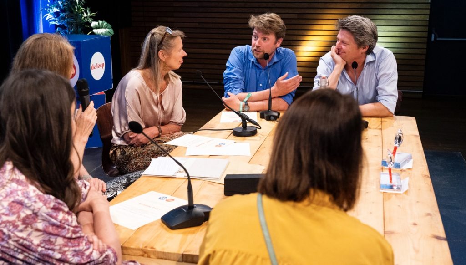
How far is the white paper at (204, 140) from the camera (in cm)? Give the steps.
Edges: (167, 141), (235, 141)
True span ≈ 38.1 cm
Apparent span = 235 − 167 = 68 px
Focal length ≈ 480 px
Depth = focal length × true span / apparent span = 480 × 38.1 / 68 = 268.9 cm
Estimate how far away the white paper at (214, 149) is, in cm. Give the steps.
Edges: (186, 149), (250, 149)
True span ≈ 33.9 cm
Apparent span = 250 − 186 = 64 px
Depth = focal length × true span / apparent span = 480 × 33.9 / 64 = 254.2 cm
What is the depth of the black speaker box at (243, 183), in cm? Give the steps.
Edges: (224, 177), (262, 177)
True span ≈ 15.4 cm
Apparent span = 262 − 224 = 38 px
Depth = focal length × true span / apparent span = 480 × 15.4 / 38 = 194.5 cm
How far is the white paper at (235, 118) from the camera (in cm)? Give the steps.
Edges: (220, 117), (257, 117)
True span ≈ 25.4 cm
Apparent span = 257 − 220 = 37 px
Depth = focal length × true span / apparent span = 480 × 25.4 / 37 = 329.5 cm
